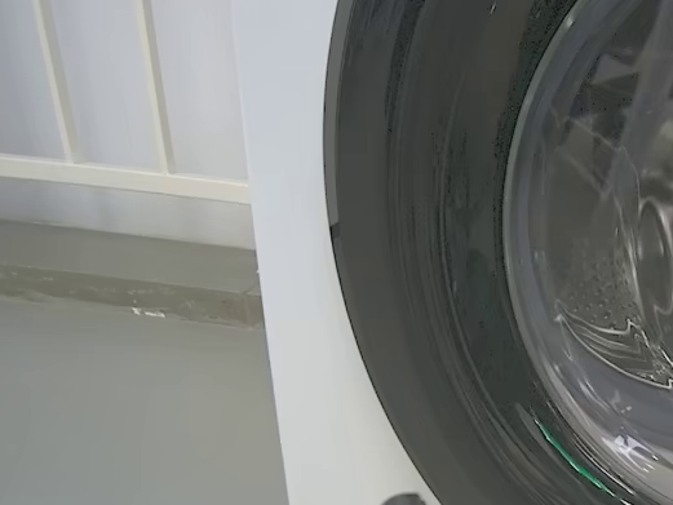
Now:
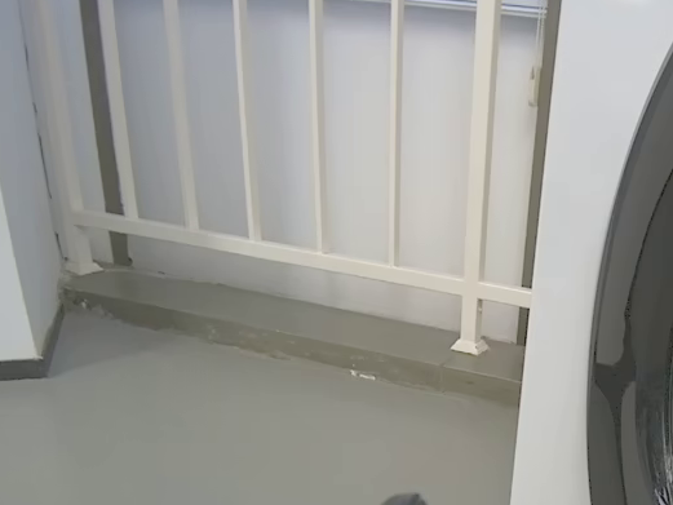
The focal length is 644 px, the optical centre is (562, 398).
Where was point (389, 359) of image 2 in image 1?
[182, 291]
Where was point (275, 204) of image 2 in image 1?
[2, 105]
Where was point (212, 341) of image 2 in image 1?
out of view
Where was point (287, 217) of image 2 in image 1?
[20, 121]
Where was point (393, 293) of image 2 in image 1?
[180, 209]
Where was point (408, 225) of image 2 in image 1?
[182, 120]
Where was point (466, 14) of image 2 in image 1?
out of view
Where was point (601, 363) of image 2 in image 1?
[361, 282]
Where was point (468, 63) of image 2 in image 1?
out of view
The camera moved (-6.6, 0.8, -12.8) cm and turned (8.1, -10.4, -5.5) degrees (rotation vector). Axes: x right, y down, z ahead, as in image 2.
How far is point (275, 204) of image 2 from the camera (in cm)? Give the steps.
In image 1: (2, 105)
Lens distortion: too large to triangulate
Depth by eye ≈ 137.8 cm
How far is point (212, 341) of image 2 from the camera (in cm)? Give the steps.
In image 1: out of view, so can't triangulate
Depth by eye ≈ 141.4 cm
